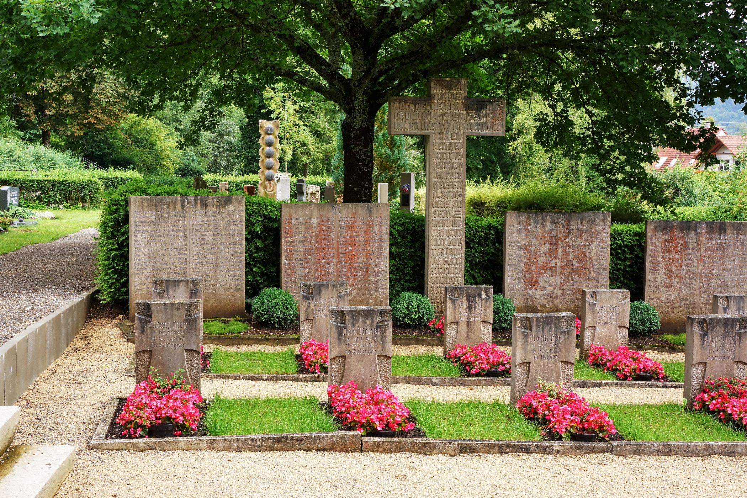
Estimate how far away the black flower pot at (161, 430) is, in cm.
634.0
